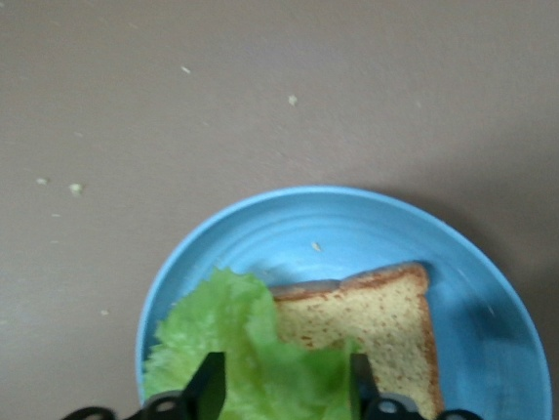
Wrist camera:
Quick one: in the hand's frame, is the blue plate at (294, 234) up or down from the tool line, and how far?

Move 0.057 meters up.

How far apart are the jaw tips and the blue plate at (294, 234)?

Distance is 0.066 meters.

